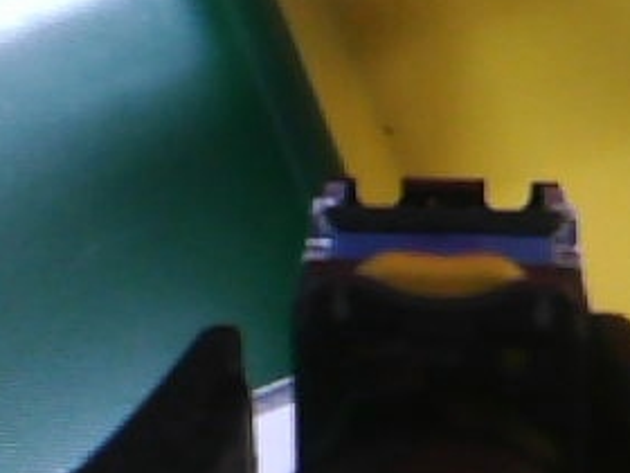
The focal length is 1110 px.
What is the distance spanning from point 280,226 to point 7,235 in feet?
0.157

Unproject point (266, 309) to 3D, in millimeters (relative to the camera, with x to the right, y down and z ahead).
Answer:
(-9, 13, 209)

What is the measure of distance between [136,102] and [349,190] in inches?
3.14

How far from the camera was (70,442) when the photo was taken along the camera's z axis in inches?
8.51

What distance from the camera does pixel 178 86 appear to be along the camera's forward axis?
196 millimetres

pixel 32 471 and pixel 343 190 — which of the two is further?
pixel 32 471

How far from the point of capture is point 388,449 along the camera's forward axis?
97 mm

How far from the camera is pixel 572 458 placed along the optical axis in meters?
0.100

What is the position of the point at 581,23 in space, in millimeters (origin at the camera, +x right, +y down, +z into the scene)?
(65, -51, 261)

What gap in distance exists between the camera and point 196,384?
0.102 metres

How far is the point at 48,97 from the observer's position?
0.195m

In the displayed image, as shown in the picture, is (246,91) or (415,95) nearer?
(246,91)

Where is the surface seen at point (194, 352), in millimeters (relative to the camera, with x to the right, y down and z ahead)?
(-11, 11, 109)

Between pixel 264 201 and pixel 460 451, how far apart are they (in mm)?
113

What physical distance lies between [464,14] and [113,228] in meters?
0.104

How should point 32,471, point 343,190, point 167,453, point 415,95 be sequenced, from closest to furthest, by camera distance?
point 167,453, point 343,190, point 32,471, point 415,95

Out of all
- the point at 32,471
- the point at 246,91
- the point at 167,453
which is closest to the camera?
the point at 167,453

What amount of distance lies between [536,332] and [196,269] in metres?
0.113

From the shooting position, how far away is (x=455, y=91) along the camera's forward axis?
10.46 inches

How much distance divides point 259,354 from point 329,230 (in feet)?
0.316

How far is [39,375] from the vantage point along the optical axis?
0.212 metres

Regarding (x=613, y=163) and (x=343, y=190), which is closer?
(x=343, y=190)

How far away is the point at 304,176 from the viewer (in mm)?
201
